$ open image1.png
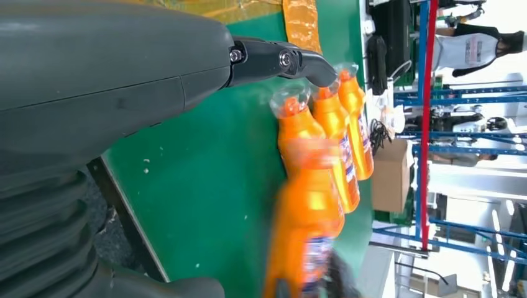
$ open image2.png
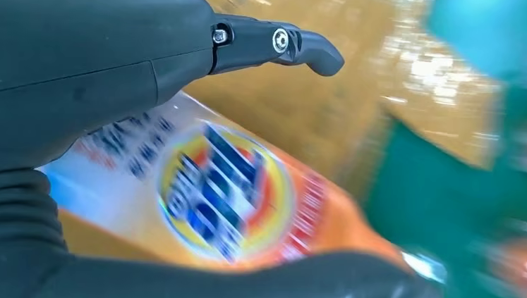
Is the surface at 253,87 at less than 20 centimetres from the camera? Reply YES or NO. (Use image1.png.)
NO.
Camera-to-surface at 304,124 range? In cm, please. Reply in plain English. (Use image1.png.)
37.2 centimetres.
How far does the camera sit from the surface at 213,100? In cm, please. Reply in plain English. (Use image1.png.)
Somewhere near 30.7 centimetres.
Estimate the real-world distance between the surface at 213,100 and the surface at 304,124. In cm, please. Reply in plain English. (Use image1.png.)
~13.2 centimetres
